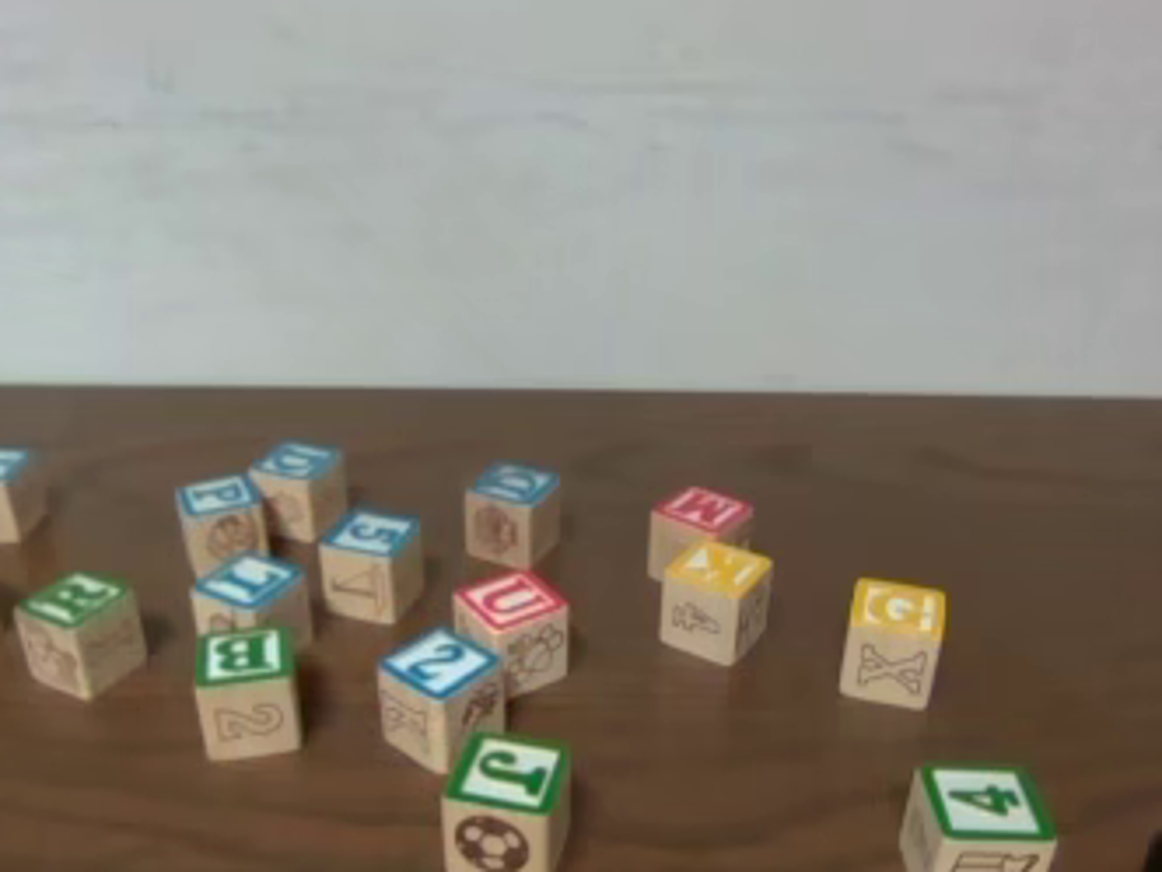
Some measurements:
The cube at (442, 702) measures 3.9 centimetres across.
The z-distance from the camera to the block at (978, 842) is 29.5 centimetres.
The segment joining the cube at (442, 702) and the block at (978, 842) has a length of 15.5 centimetres.
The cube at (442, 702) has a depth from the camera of 34.6 centimetres.
